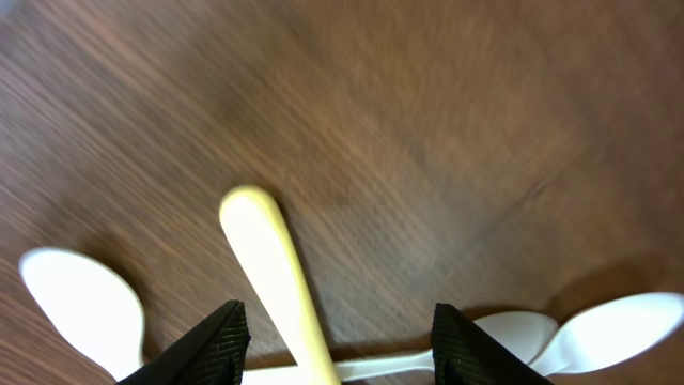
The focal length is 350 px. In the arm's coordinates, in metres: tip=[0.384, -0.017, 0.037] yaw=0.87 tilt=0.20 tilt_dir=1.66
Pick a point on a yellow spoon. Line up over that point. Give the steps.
Yellow spoon: at (252, 222)
Where the gripper would land: (322, 243)
Error right in the image ≈ -0.026 m
Error up in the image ≈ 0.012 m
Image right, in the arm's axes = (cos(yaw), sin(yaw)) = (cos(0.87), sin(0.87)) = (0.645, 0.764)
Image up, in the arm's axes = (-sin(yaw), cos(yaw)) = (-0.764, 0.645)
Move = error right * image right + error up * image up = -0.026 * (0.645, 0.764) + 0.012 * (-0.764, 0.645) = (-0.026, -0.012) m
New position = tip + move = (0.384, -0.017) + (-0.026, -0.012) = (0.358, -0.029) m
Distance to move = sqrt((-0.026)^2 + (-0.012)^2) = 0.029 m
Lined up to begin with (within 0.02 m)? 0.029 >= 0.02, so no
